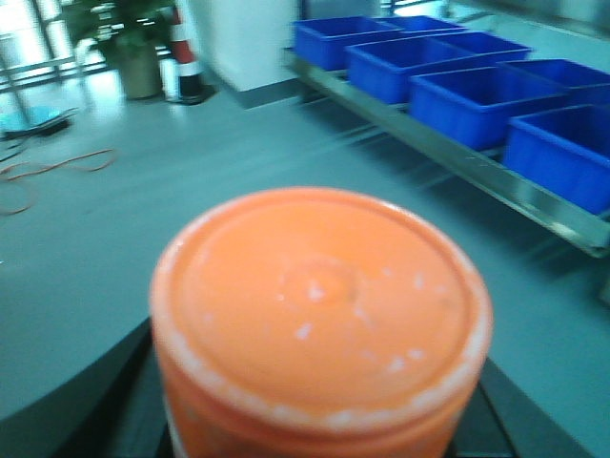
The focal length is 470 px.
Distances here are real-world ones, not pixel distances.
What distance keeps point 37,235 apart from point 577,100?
6.993 feet

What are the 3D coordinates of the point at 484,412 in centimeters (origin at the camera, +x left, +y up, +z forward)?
(-3.7, -4.0, 9.2)

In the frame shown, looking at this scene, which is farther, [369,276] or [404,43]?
[404,43]

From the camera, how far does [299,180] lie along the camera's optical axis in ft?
6.872

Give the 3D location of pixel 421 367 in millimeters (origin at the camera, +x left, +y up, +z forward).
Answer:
(-21, -26, 77)

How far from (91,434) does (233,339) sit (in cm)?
3.1

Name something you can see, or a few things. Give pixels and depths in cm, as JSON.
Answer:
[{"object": "orange cylinder", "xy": [320, 296], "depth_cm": 8.6}]

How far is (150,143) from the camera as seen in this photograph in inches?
94.68

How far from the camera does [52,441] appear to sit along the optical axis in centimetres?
7.4

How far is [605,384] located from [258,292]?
1.563m

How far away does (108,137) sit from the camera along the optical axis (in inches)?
97.19

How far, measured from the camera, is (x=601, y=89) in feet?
5.939

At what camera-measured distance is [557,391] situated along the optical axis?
1.289 meters

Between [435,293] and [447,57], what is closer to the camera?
[435,293]

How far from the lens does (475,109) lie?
60.40 inches

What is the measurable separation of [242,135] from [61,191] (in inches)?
34.81

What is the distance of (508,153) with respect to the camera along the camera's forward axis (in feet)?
4.864

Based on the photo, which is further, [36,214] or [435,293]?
[36,214]
